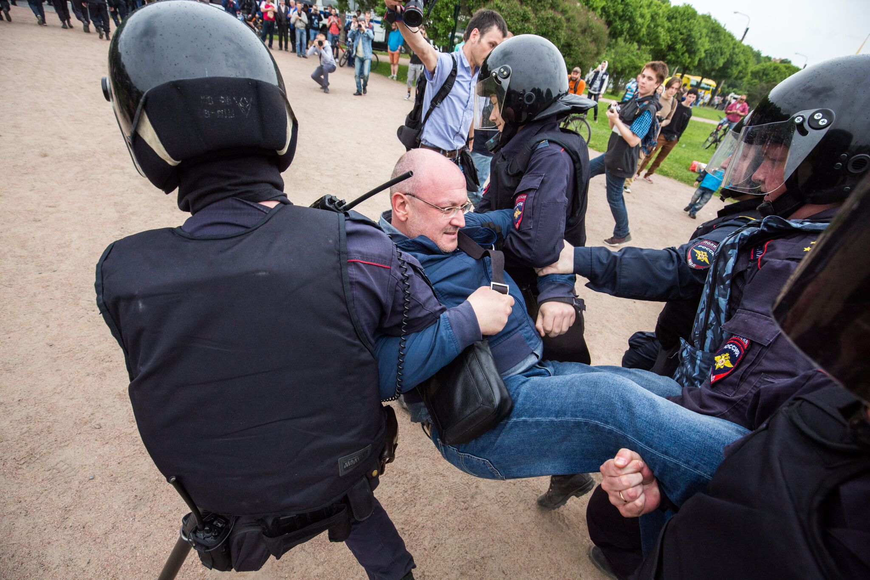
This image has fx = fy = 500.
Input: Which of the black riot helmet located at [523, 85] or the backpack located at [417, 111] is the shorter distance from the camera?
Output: The black riot helmet
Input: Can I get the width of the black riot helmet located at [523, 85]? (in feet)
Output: About 0.9 feet
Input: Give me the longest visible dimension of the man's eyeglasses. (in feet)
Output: About 0.5 feet
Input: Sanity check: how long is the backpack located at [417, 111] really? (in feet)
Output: About 1.6 feet
